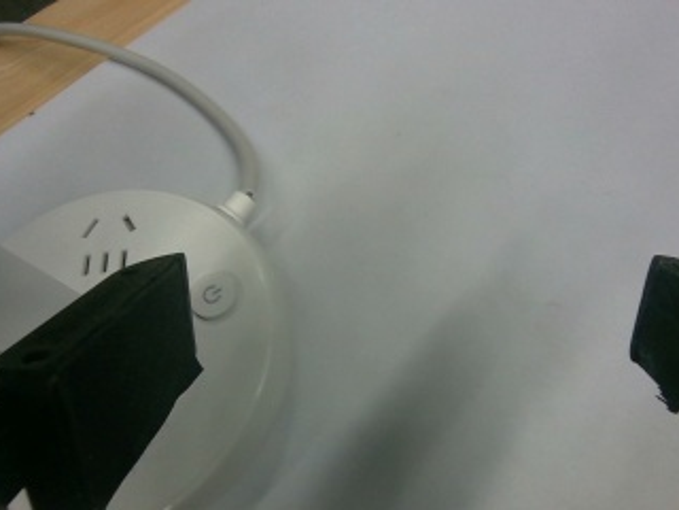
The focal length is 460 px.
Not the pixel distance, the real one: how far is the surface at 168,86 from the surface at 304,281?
13.0 centimeters.
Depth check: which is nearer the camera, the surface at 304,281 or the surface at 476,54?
The surface at 304,281.
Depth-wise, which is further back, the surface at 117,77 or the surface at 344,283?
The surface at 117,77.
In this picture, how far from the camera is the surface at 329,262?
18.8 centimeters.
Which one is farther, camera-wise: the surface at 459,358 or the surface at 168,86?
The surface at 168,86.
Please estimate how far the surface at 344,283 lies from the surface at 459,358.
5.2 centimeters.
